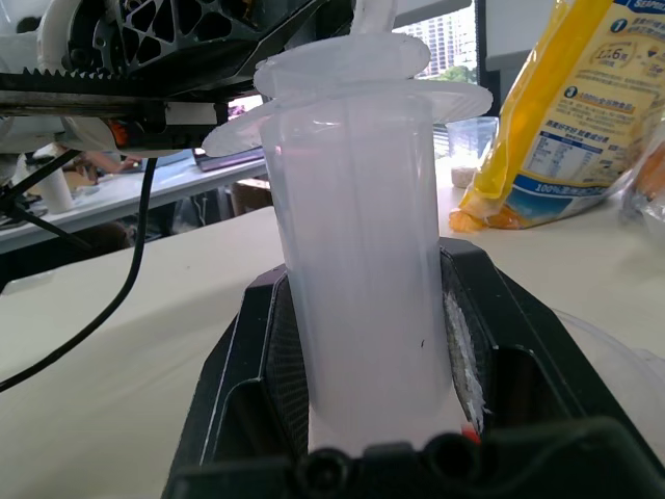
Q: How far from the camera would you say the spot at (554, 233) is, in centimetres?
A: 39.9 centimetres or so.
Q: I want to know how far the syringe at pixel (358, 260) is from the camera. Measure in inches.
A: The syringe at pixel (358, 260) sits about 3.0 inches away.
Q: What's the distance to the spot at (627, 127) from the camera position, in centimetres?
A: Looks like 36.8 centimetres.
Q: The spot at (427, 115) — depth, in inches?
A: 3.0 inches from the camera.
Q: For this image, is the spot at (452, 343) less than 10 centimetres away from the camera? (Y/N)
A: Y
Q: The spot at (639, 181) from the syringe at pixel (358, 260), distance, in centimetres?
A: Somewhere around 40.9 centimetres.
